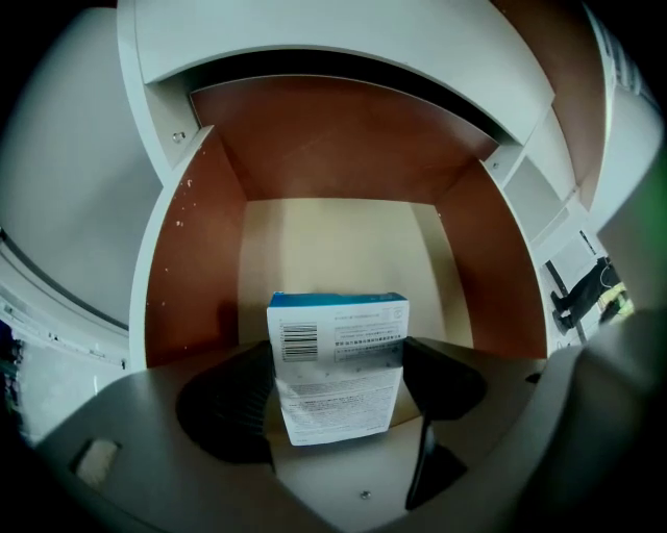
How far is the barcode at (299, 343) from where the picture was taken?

I'd estimate 3.6 in.

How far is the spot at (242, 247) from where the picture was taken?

I'd estimate 6.6 in.

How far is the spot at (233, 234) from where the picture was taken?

I'd estimate 6.0 in.

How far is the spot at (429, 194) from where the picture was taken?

I'd estimate 7.6 in.

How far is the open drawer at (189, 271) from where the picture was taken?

I'd estimate 3.2 in.

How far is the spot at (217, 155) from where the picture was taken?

I'd estimate 4.1 in.

